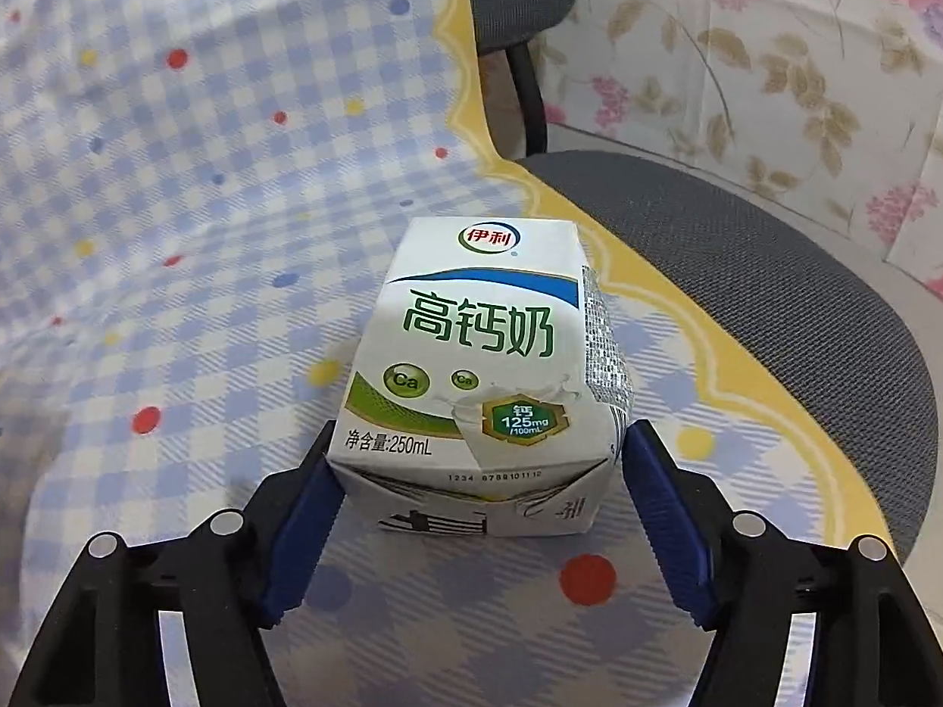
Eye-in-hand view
**Question:** I need the width of the small carton at pixel (x=487, y=404). Roughly is fine. Write numbers in words.
**Answer:** seven centimetres

**Question:** How far into the scene is the small carton at pixel (x=487, y=404), counting from the camera? Roughly is fine. Write numbers in words.
**Answer:** eleven centimetres

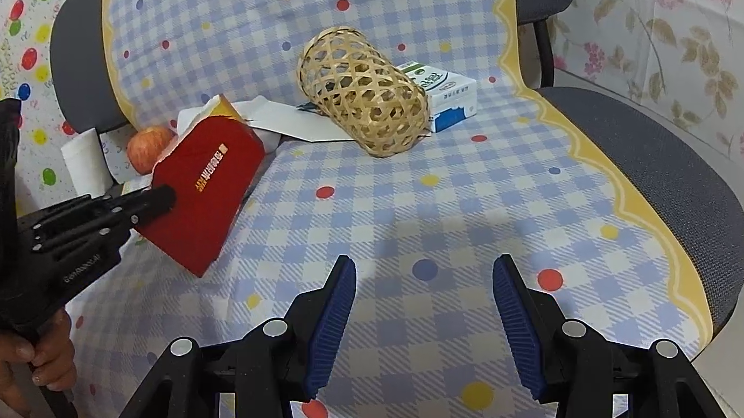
**Question:** I need the width of the woven bamboo basket at pixel (x=348, y=80). Roughly is fine. Write numbers in words.
**Answer:** seven centimetres

**Question:** How far into the scene is the small carton at pixel (x=453, y=102), counting from the camera? Roughly is fine. Write numbers in words.
**Answer:** thirty-two centimetres

